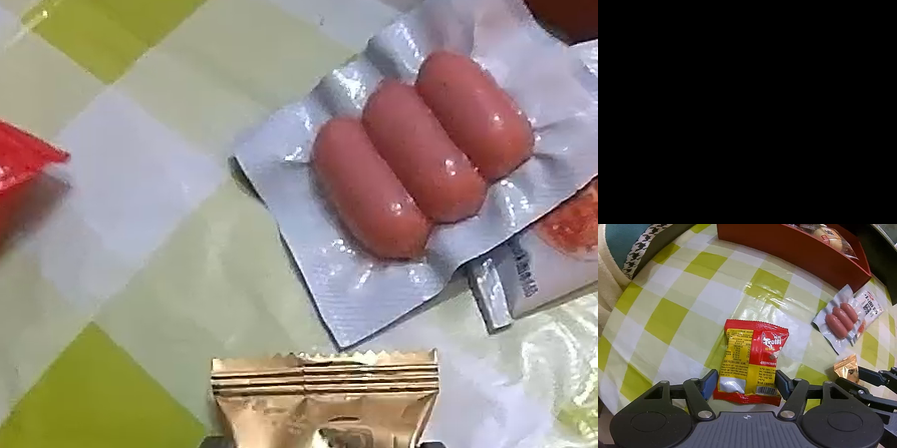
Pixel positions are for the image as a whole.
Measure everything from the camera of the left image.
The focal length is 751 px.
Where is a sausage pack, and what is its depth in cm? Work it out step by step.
Position in the image: (413, 161)
Edge pixels: (291, 256), (560, 41)
Size in the image = √((560 − 291)² + (256 − 41)²) = 344 px
Actual size ≈ 9.0 cm
Depth = focal length × actual size / size in the image = 751 × 9.0 / 344 = 19.6 cm
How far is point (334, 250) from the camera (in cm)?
19.5
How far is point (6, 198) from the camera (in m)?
0.20
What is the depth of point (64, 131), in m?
0.22
